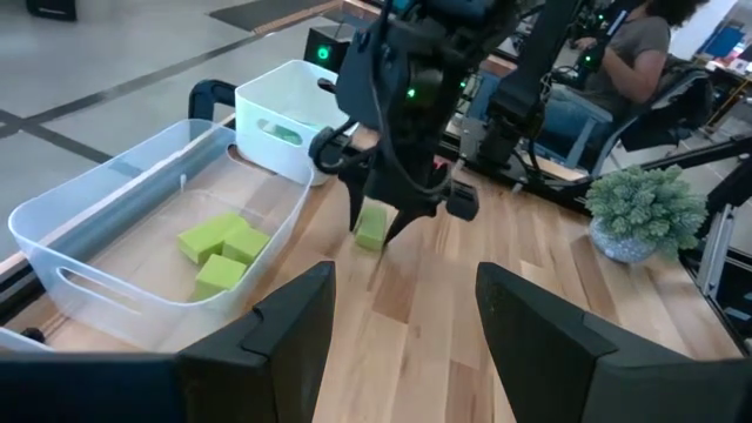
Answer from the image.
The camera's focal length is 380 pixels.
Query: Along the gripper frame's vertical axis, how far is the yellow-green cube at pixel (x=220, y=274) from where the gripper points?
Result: It's 9.0cm down.
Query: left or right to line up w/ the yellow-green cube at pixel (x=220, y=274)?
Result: The answer is left.
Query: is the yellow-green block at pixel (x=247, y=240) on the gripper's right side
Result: No
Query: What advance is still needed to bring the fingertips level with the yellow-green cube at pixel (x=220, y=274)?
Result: Around 16.7cm to go.
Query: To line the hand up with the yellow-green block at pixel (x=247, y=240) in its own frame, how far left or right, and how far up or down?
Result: It's 12.6cm to the left and 8.0cm down.
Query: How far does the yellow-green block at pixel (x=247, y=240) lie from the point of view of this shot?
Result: Looks like 33.4cm.
